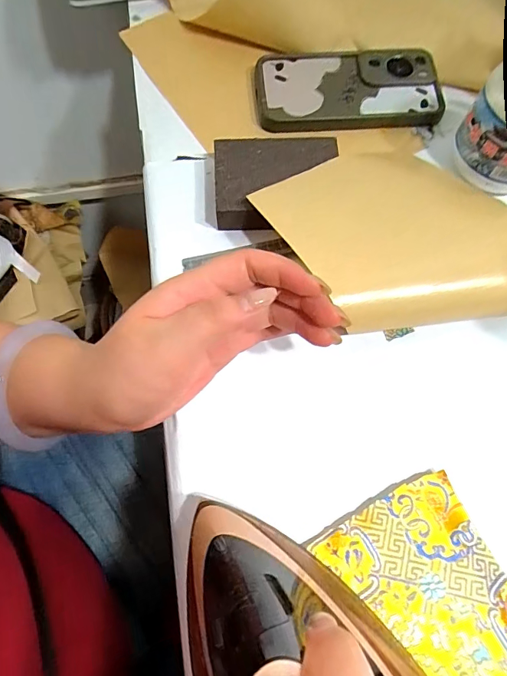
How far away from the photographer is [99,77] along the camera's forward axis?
579 mm

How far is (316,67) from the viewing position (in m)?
0.378

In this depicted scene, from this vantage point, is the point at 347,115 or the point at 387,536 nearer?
the point at 387,536

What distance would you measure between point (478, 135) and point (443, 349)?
6.47 inches

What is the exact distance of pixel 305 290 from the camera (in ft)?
0.764

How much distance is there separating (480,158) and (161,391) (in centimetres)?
29.7

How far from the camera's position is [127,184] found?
29.37 inches

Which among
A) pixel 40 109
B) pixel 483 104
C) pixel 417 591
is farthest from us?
pixel 40 109

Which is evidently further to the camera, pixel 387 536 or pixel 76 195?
pixel 76 195

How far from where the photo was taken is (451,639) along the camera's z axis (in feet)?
0.780

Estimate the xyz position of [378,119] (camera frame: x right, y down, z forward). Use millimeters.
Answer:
(109, -190, 371)

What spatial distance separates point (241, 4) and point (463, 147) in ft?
0.831

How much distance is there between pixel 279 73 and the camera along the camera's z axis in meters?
0.380

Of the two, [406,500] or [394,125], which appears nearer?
[406,500]

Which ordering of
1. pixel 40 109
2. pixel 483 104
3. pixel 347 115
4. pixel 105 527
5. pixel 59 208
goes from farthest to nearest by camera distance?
pixel 59 208 → pixel 40 109 → pixel 105 527 → pixel 347 115 → pixel 483 104

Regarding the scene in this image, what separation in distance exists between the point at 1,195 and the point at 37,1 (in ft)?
1.269

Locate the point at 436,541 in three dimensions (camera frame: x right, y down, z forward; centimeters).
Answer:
(11.0, 12.2, 25.5)

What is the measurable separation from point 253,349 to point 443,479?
14.7 cm

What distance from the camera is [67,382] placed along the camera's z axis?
24.1 cm

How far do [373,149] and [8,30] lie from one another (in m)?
0.423

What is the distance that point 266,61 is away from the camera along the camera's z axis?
38.0 centimetres

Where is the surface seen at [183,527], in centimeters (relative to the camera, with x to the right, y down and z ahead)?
(-4.3, 11.7, 26.3)

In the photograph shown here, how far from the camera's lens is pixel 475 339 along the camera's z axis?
310 millimetres
